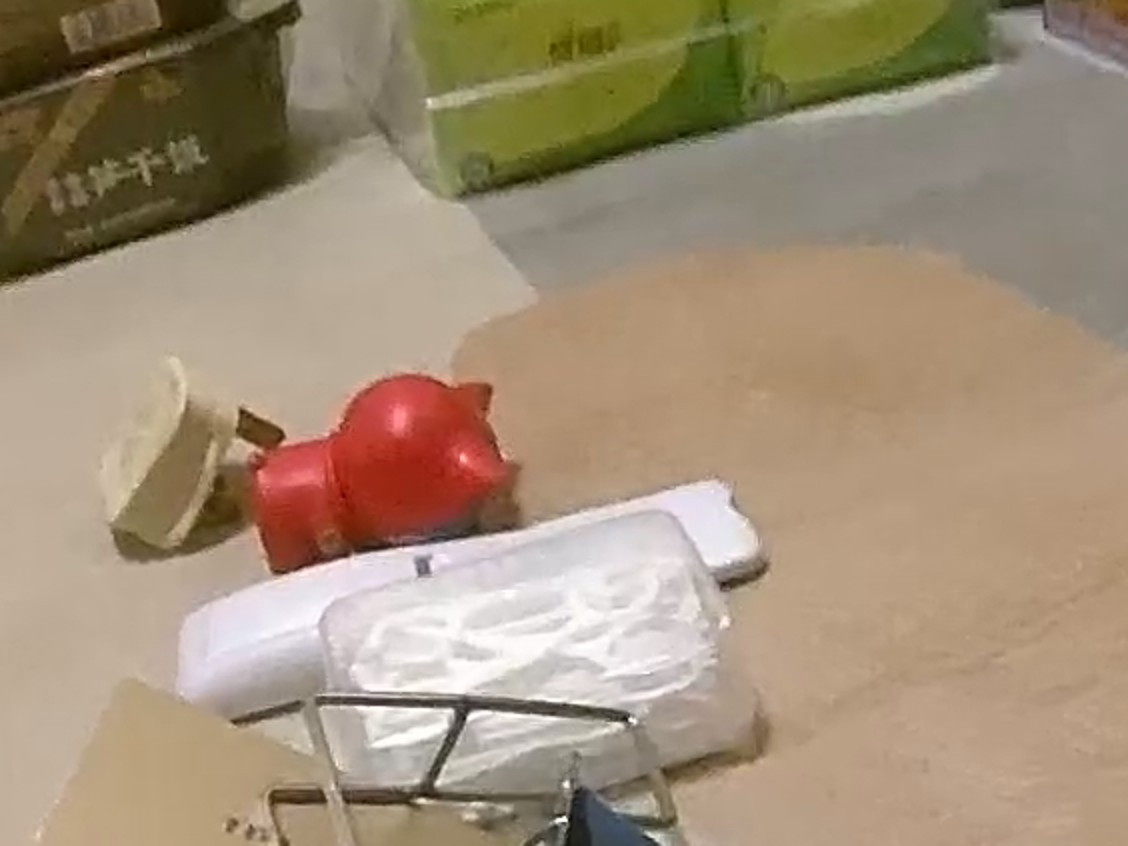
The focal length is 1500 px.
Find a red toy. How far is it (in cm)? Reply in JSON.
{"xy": [407, 465], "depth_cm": 36.5}
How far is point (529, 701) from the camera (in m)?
0.298
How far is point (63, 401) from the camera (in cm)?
49.9
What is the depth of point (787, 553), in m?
0.364
